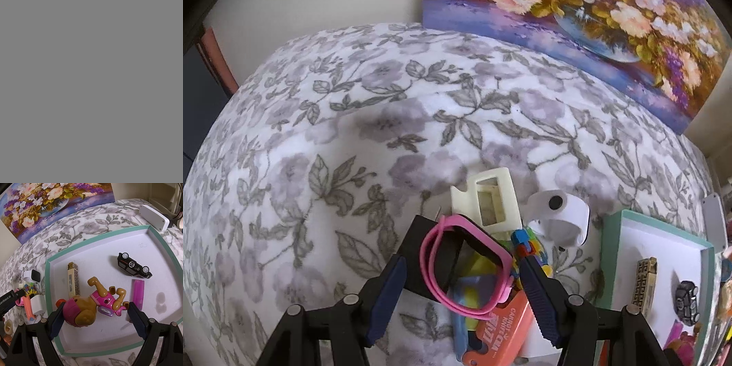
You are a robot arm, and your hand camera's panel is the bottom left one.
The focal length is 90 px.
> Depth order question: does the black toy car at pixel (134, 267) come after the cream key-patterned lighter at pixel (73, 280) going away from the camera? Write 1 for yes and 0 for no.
0
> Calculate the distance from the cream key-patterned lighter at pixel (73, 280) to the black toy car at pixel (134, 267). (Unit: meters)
0.11
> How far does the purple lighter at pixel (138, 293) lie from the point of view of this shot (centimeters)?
13
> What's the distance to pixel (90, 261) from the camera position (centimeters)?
20
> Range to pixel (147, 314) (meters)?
0.12
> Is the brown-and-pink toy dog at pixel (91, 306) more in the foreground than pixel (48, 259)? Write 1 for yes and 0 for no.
1
